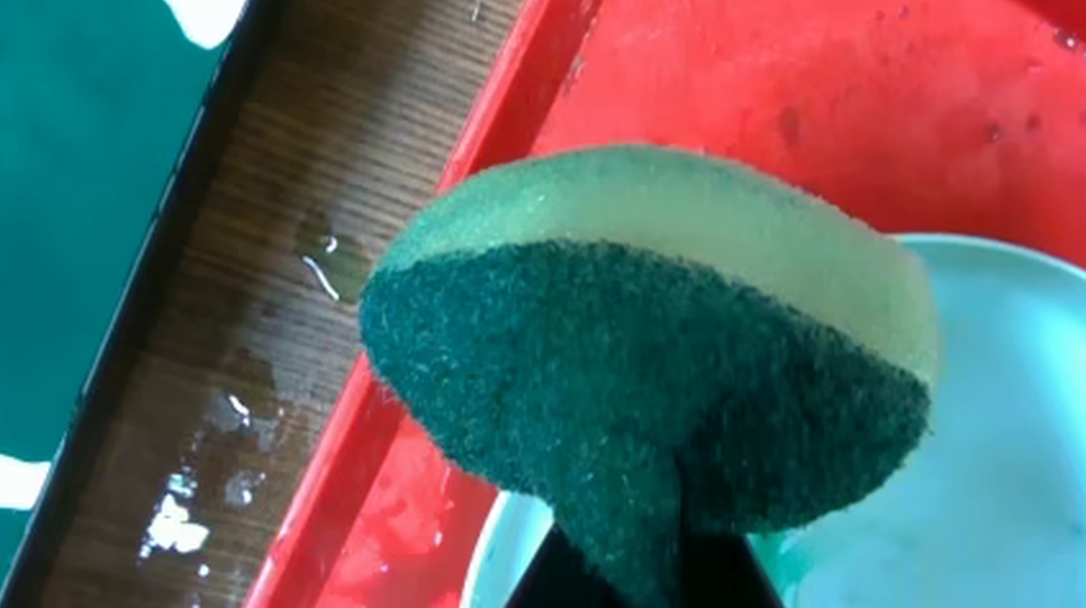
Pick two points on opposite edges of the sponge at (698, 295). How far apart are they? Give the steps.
Real span ≈ 3.8 cm
Endpoints: (526, 494), (791, 188)
Span in the image = √((791 - 526)² + (494 - 188)²) = 405 px
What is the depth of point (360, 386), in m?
0.167
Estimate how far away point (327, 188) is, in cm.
17.3
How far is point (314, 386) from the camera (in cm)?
17.9
